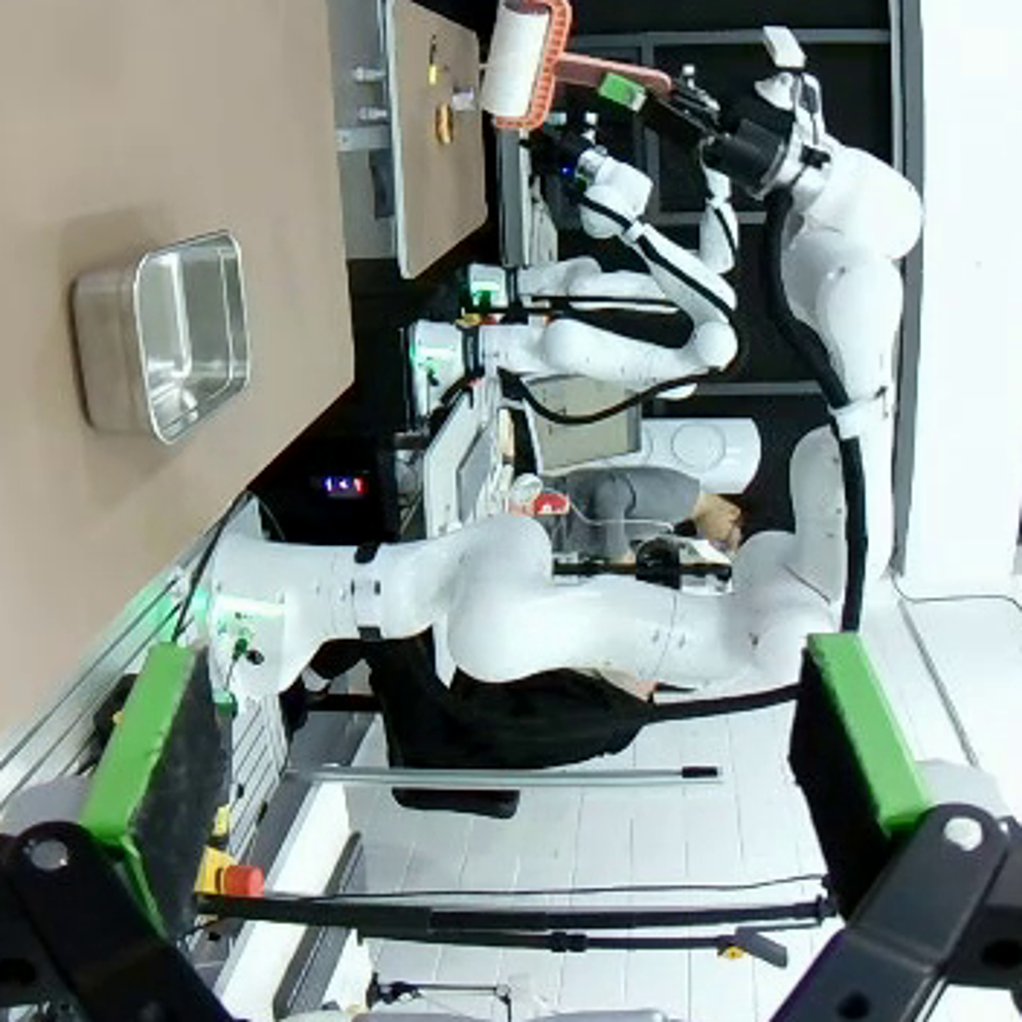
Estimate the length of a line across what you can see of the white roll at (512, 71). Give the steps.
Actual size ≈ 10.2 cm
Edges: (502, 117), (527, 7)
Apparent size = √((527 − 502)² + (117 − 7)²) = 113 px
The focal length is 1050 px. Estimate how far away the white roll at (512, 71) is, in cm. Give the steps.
Depth = focal length × actual size / apparent size = 1050 × 10.2 / 113 = 94.8 cm
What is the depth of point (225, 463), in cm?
89.6
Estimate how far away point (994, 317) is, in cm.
401.3
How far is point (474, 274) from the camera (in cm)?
301.6
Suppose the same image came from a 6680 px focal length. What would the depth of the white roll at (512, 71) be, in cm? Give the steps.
Depth = focal length × actual size / apparent size = 6680 × 10.2 / 113 = 603.0 cm
